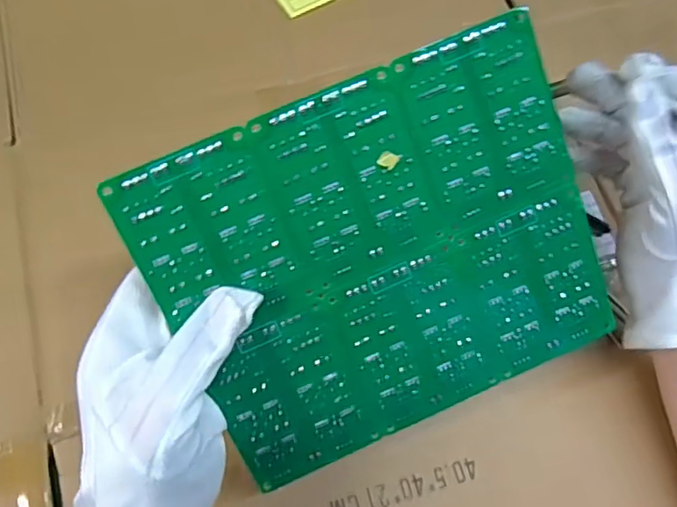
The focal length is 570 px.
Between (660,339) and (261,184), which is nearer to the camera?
(261,184)

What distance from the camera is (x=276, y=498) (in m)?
0.333

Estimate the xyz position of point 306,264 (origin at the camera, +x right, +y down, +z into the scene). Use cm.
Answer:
(-1.5, 0.5, 27.4)

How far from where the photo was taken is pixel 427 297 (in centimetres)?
28.8

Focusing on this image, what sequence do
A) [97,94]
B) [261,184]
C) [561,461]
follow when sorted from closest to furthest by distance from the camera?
[261,184], [561,461], [97,94]

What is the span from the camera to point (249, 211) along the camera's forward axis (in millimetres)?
264

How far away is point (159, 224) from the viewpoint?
0.849 ft

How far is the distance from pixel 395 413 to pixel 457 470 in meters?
0.074

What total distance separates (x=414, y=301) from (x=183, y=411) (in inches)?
4.75

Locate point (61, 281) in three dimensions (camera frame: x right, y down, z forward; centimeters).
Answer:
(-18.4, 1.8, 38.4)

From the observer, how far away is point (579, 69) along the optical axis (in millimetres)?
305

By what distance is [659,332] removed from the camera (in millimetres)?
299

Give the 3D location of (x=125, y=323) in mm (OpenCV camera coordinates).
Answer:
(-99, 32, 269)

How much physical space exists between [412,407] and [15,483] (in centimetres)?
23.5

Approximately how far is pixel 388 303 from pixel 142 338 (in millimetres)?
118

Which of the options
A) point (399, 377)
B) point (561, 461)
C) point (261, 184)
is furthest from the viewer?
point (561, 461)

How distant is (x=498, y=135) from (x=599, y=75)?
3.07 inches

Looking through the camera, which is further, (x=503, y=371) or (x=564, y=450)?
(x=564, y=450)

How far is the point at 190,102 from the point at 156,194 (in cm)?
22.9

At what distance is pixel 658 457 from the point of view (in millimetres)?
336

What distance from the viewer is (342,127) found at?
0.857 feet

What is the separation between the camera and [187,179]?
0.257 meters

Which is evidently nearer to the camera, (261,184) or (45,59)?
(261,184)
